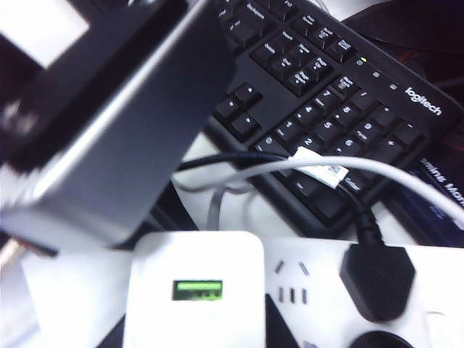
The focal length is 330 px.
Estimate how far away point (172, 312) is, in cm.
7.6
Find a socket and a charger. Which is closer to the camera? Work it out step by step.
Socket: at (326, 308), depth ≈ 17.5 cm
Charger: at (194, 291), depth ≈ 7.7 cm
Compare the depths: 7.7 < 17.5
Closer: charger
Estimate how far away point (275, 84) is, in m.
0.252
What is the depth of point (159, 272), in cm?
7.9
